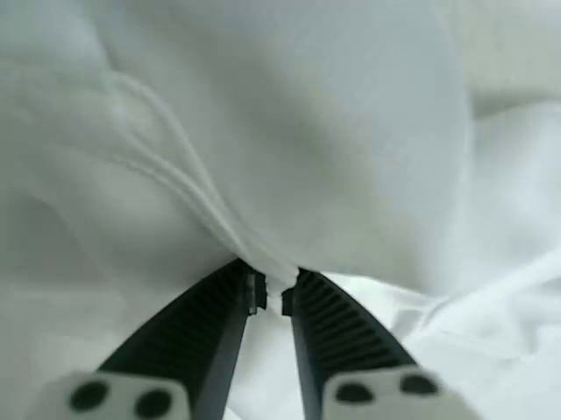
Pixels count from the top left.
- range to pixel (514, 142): 119 mm
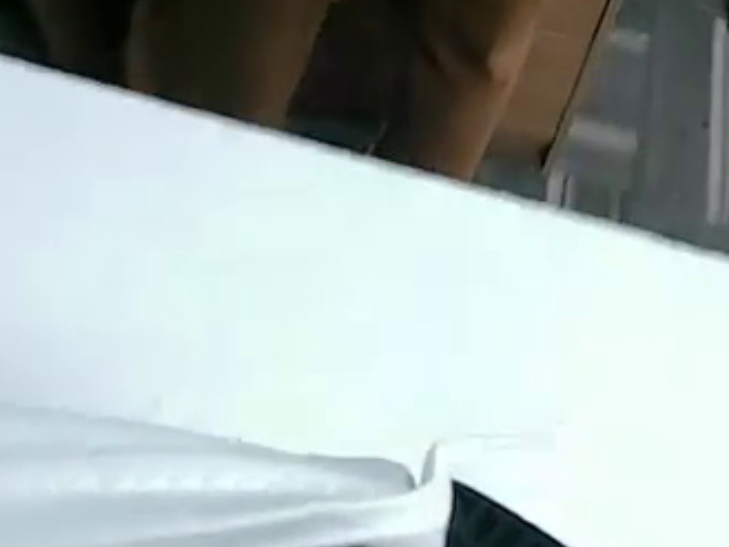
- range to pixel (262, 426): 377 mm
